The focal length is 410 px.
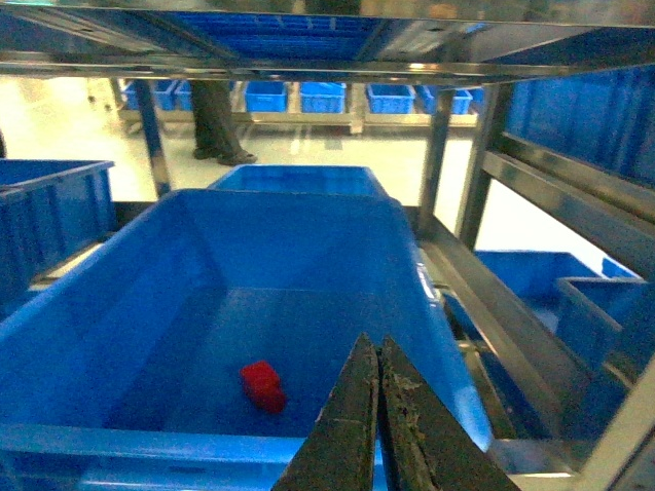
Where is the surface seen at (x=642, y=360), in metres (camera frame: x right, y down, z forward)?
(0.240, 0.088, 0.308)

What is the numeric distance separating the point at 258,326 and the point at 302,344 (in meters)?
0.076

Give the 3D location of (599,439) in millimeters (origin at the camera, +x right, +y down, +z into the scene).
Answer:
(239, 171, 354)

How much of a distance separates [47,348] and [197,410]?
173 millimetres

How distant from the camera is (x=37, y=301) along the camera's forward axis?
32.9 centimetres

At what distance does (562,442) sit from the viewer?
398 millimetres

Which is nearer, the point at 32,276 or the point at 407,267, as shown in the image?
the point at 407,267

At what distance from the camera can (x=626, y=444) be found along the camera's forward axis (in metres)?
0.354

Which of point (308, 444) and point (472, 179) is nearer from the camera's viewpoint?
point (308, 444)

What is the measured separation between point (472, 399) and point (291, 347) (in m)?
0.335

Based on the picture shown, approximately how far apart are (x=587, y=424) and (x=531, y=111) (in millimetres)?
680

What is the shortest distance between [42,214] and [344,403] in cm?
88.1

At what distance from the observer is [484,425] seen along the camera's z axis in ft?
0.730

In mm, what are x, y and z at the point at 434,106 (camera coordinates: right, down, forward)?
(242, -317, 941)

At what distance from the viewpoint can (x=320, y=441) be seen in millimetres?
66

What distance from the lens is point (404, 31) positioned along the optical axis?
26.5cm

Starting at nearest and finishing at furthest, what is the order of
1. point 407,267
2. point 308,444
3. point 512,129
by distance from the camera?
point 308,444 → point 407,267 → point 512,129

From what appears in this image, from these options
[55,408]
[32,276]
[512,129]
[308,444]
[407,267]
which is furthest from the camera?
[512,129]

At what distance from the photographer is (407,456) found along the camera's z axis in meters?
0.070

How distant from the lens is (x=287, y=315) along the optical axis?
0.605 meters

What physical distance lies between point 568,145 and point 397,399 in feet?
2.634

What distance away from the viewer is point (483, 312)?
0.705 meters
